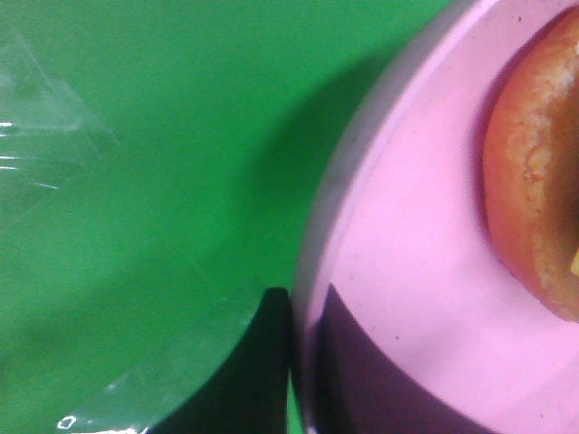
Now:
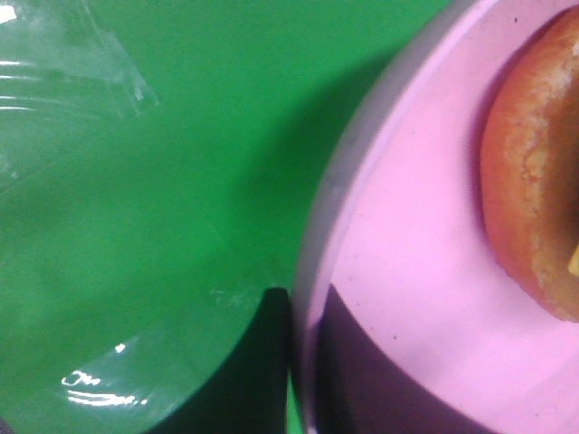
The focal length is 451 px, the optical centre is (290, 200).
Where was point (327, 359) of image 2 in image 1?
on the gripper
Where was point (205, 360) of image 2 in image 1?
hidden
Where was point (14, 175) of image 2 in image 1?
out of view
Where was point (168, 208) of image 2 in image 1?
[143, 245]
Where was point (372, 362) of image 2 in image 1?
on the gripper
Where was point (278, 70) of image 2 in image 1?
[240, 94]
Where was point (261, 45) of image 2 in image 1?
[221, 72]
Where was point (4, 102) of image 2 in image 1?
out of view
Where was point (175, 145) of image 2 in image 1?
[143, 182]
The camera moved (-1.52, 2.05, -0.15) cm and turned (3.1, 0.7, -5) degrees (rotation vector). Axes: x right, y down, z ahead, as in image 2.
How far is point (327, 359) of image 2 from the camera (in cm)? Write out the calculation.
Same point in image 1: it moves with the camera, so can't triangulate
Estimated depth: about 8.4 cm
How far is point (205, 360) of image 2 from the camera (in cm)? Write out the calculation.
Same point in image 1: hidden, so can't triangulate
Estimated depth: about 21.2 cm
